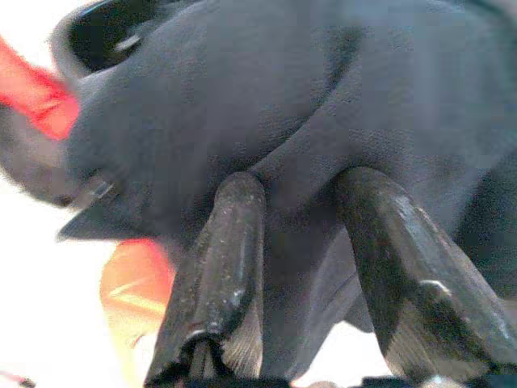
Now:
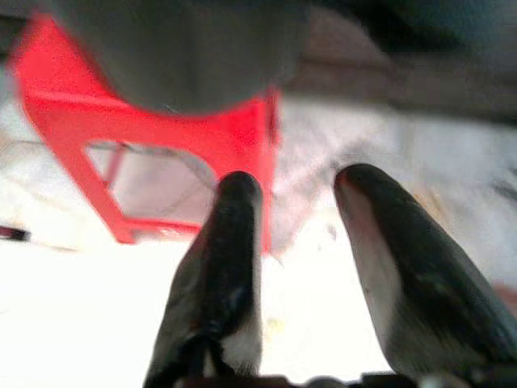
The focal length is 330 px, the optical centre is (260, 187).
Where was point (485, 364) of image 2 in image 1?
on the gripper
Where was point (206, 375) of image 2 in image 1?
on the gripper
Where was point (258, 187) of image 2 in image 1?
moved
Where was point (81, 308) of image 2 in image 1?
out of view
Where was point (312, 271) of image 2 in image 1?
out of view
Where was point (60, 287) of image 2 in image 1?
out of view
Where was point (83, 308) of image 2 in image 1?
out of view
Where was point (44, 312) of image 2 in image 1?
out of view
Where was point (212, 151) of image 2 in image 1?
hidden
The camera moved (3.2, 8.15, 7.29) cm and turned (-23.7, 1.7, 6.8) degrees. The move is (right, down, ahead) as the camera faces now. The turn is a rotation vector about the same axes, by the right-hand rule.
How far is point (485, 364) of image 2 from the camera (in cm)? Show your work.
In image 1: it moves with the camera, so can't triangulate
Depth by eye ≈ 6.1 cm
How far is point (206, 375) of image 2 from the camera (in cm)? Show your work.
In image 1: it moves with the camera, so can't triangulate
Depth by eye ≈ 6.3 cm
